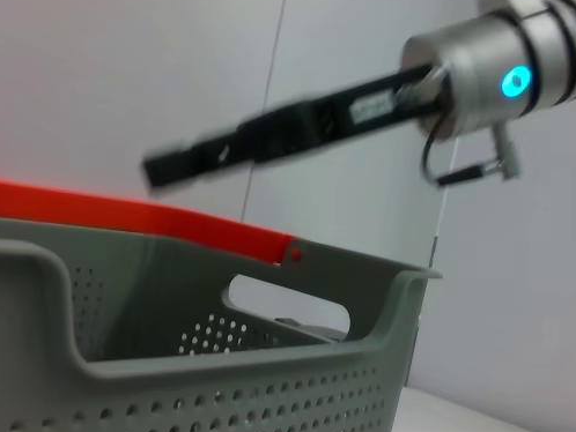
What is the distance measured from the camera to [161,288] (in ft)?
1.784

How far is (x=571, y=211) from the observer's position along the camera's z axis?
0.864 m

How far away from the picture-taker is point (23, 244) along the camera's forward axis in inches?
7.51

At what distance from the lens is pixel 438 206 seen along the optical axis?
948mm

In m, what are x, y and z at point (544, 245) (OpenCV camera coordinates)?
(0.317, 0.037, 0.879)

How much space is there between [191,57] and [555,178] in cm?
51.8

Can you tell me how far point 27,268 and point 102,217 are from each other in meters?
0.327

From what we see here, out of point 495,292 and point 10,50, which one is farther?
point 495,292

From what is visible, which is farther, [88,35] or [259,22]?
[259,22]

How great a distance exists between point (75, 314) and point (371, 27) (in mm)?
436

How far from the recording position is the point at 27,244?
19.1 cm

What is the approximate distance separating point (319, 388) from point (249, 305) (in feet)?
1.327

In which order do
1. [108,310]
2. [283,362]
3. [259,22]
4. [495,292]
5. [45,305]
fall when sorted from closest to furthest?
[45,305]
[283,362]
[108,310]
[259,22]
[495,292]

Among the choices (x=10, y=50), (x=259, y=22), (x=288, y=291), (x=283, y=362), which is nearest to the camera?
(x=283, y=362)

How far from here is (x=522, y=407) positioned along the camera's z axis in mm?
882

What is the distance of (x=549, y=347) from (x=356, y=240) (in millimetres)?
282

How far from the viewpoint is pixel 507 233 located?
35.66 inches

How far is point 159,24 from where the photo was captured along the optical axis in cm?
53.6

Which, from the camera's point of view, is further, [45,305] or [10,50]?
[10,50]

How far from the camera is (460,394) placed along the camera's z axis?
92.6cm

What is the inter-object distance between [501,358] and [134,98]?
598 millimetres

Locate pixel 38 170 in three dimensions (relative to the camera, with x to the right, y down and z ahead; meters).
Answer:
(-0.169, -0.031, 0.482)

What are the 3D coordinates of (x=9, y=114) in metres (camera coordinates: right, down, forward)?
(-0.179, -0.065, 0.459)
